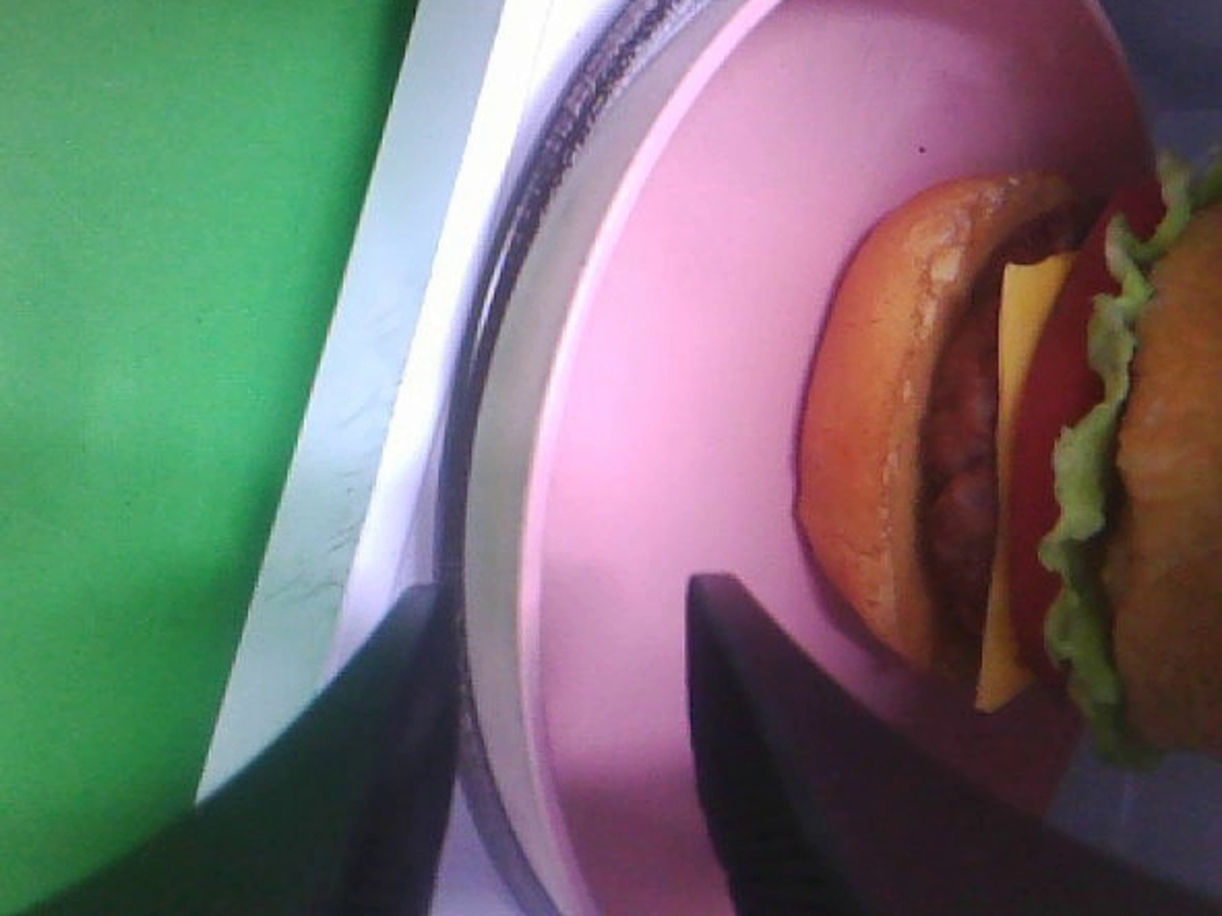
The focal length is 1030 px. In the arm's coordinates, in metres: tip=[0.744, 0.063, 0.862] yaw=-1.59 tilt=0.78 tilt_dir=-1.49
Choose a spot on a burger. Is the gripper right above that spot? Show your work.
Burger: at (1010, 466)
Spot straight below the gripper: (480, 605)
Gap right in the image ≈ 0.091 m
Gap up in the image ≈ 0.003 m
Image right, in the arm's axes = (cos(yaw), sin(yaw)) = (cos(-1.59), sin(-1.59)) = (-0.019, -1.000)
Image up, in the arm's axes = (-sin(yaw), cos(yaw)) = (1.000, -0.019)
Move = gap right × image right + gap up × image up = 0.091 × (-0.019, -1.000) + 0.003 × (1.000, -0.019) = (0.001, -0.091) m
Target = tip + move = (0.744, 0.063) + (0.001, -0.091) = (0.745, -0.028) m
Length of the move = √(0.001² + (-0.091)²) = 0.091 m
Lined up (within 0.02 m)? 0.091 ≥ 0.02, so no
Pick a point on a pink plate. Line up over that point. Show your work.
Pink plate: at (863, 69)
Spot straight below the gripper: (480, 605)
Gap right in the image ≈ 0.106 m
Gap up in the image ≈ 0.066 m
Image right, in the arm's axes = (cos(yaw), sin(yaw)) = (cos(-1.59), sin(-1.59)) = (-0.019, -1.000)
Image up, in the arm's axes = (-sin(yaw), cos(yaw)) = (1.000, -0.019)
Move = gap right × image right + gap up × image up = 0.106 × (-0.019, -1.000) + 0.066 × (1.000, -0.019) = (0.064, -0.107) m
Target = tip + move = (0.744, 0.063) + (0.064, -0.107) = (0.808, -0.044) m
Length of the move = √(0.064² + (-0.107)²) = 0.125 m
Lined up already (within 0.02 m)? 0.125 ≥ 0.02, so no
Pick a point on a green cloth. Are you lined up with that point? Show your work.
Green cloth: at (141, 108)
Spot straight below the gripper: (480, 605)
Gap right in the image ≈ 0.000 m
Gap up in the image ≈ 0.058 m
Image right, in the arm's axes = (cos(yaw), sin(yaw)) = (cos(-1.59), sin(-1.59)) = (-0.019, -1.000)
Image up, in the arm's axes = (-sin(yaw), cos(yaw)) = (1.000, -0.019)
Move = gap right × image right + gap up × image up = 0.000 × (-0.019, -1.000) + 0.058 × (1.000, -0.019) = (0.058, -0.001) m
Target = tip + move = (0.744, 0.063) + (0.058, -0.001) = (0.802, 0.062) m
Length of the move = √(0.058² + (-0.001)²) = 0.058 m
Lined up (within 0.02 m)? 0.058 ≥ 0.02, so no
